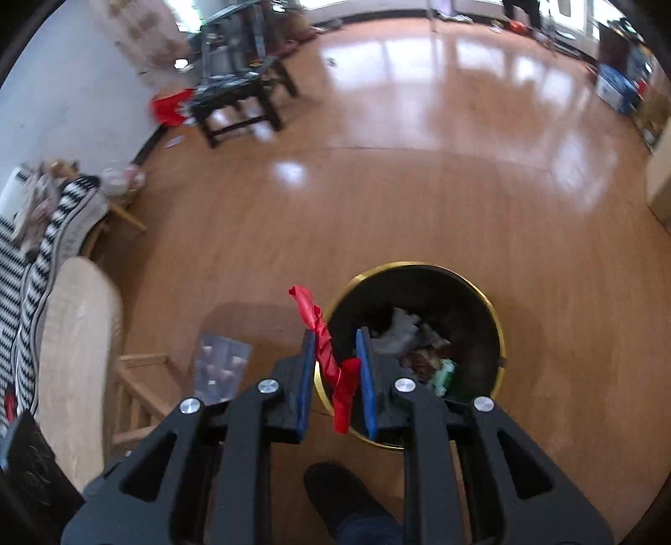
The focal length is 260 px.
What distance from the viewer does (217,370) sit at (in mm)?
611

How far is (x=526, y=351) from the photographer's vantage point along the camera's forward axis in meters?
0.450

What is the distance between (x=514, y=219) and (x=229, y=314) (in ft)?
2.754

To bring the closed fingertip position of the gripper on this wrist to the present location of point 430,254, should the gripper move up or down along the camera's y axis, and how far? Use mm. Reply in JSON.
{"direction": "up", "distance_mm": 86}

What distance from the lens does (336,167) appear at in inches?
30.92

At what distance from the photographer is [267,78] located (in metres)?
0.809

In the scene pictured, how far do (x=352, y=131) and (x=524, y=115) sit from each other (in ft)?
2.450

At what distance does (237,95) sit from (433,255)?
0.988m

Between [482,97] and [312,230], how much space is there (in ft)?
3.142

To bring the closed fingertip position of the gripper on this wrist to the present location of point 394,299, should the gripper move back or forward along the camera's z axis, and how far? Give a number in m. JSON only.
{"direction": "forward", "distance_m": 0.302}

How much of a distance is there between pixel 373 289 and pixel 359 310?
0.046 meters

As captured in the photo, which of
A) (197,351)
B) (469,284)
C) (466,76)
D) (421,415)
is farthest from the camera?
(466,76)

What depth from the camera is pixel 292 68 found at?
1284 mm

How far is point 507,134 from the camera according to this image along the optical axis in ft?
2.229

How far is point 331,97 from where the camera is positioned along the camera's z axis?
0.988 m

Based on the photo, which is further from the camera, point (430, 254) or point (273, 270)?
point (273, 270)

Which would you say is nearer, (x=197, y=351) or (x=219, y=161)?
(x=197, y=351)

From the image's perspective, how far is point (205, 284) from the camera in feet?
2.440

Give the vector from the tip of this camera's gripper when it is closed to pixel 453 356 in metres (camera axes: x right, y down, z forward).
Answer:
(0.214, 0.114, 0.296)

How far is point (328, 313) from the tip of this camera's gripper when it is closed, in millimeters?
217

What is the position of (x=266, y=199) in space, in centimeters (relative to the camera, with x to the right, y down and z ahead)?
(-23.4, -25.0, 80.8)

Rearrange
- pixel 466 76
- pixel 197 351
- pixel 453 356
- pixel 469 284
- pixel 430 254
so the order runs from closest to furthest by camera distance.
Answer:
pixel 469 284, pixel 453 356, pixel 430 254, pixel 197 351, pixel 466 76

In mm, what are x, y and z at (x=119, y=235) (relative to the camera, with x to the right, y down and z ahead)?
(-1275, -232, 1093)

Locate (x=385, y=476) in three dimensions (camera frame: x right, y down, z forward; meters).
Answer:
(0.107, 0.444, 0.430)

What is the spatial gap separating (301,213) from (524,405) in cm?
78.5

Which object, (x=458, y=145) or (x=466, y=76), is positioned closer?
(x=458, y=145)

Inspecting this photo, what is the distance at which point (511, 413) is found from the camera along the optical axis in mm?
409
